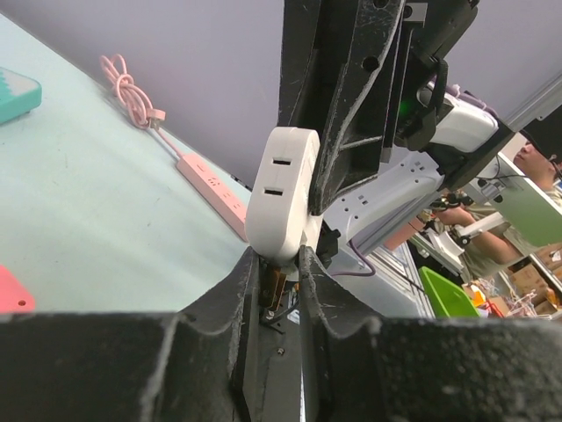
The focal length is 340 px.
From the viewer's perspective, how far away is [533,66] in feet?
2.186

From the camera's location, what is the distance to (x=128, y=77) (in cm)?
64.4

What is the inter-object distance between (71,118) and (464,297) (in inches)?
48.86

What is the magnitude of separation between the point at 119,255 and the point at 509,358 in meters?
0.461

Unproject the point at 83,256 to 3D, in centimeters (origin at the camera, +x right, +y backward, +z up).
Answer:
(-23.4, -39.7, -4.9)

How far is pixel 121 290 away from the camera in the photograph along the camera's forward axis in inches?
15.71

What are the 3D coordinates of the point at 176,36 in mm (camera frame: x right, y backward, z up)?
(-210, -667, 347)

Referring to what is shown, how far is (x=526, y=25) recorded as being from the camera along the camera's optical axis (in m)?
0.631

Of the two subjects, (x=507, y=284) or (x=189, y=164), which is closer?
(x=189, y=164)

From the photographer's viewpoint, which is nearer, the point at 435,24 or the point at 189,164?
the point at 435,24

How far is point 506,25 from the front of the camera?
0.631m

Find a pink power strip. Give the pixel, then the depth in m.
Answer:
(211,185), 0.626 m

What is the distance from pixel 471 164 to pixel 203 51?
533mm

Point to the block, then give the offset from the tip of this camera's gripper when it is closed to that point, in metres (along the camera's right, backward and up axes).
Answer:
(281, 189), offset (0.001, 0.019, 0.027)

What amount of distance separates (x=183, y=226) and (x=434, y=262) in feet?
4.255

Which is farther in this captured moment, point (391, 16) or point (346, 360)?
point (391, 16)

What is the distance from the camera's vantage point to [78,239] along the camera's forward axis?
1.336 feet

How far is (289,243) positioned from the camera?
0.421 ft

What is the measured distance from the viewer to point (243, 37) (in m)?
0.663
